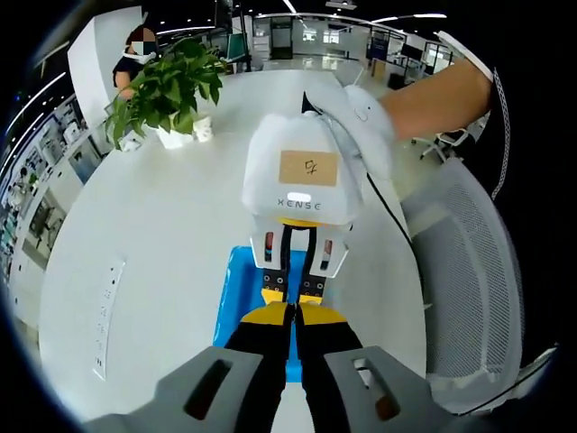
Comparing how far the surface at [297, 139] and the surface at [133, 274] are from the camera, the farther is the surface at [133, 274].
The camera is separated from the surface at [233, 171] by 16.6 inches.
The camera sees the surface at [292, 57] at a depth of 152.2 inches.
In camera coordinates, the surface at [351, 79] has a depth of 33.3 inches.
